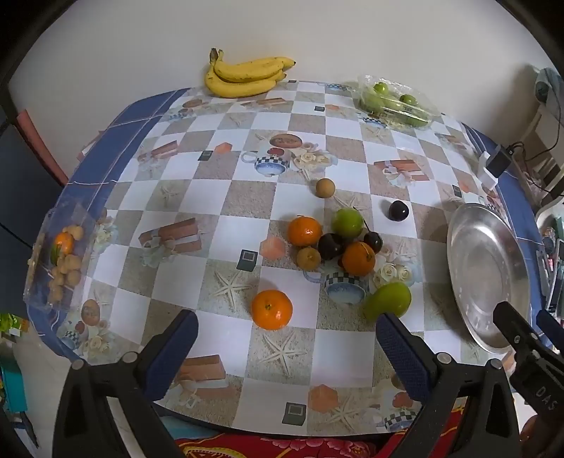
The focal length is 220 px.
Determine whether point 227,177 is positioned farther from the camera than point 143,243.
Yes.
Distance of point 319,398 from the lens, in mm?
Roughly 179 mm.
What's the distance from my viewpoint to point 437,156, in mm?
Roughly 333 mm.
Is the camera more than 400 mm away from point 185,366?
No.
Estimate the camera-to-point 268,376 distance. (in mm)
Roughly 194 mm.
